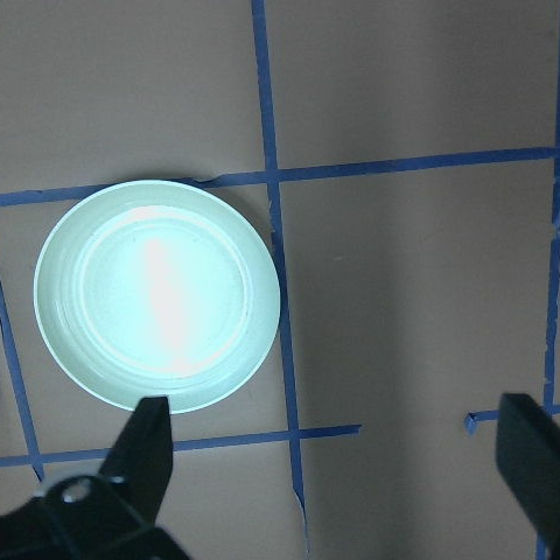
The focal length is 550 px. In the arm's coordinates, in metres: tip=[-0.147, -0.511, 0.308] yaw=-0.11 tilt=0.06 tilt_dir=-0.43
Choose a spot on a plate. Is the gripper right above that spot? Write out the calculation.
Plate: at (156, 288)
Spot straight below the gripper: (294, 242)
Error right in the image ≈ -0.116 m
Error up in the image ≈ -0.036 m
Image right, in the arm's axes = (cos(yaw), sin(yaw)) = (cos(-0.11), sin(-0.11)) = (0.994, -0.110)
Image up, in the arm's axes = (-sin(yaw), cos(yaw)) = (0.110, 0.994)
Move = error right · image right + error up · image up = -0.116 · (0.994, -0.110) + (-0.036) · (0.110, 0.994) = (-0.119, -0.023) m
Goal = tip + move = (-0.147, -0.511) + (-0.119, -0.023) = (-0.266, -0.534) m
Length of the move = √((-0.119)² + (-0.023)²) = 0.121 m
Lined up (within 0.02 m)? 0.121 ≥ 0.02, so no
